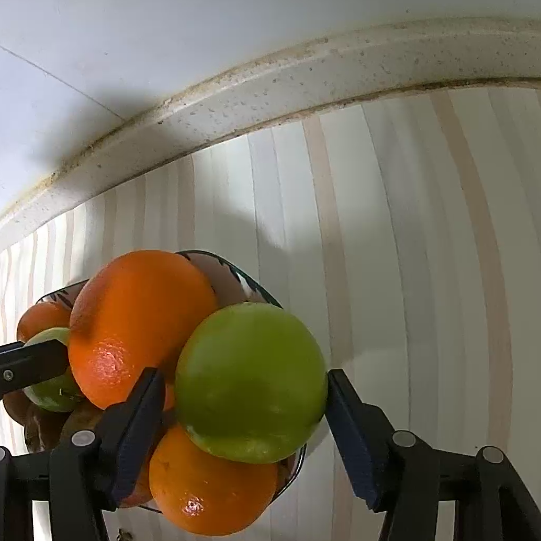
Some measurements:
Q: Not the length, the width: how wide is the green apple located at <251, 369>?
A: 1.8 in
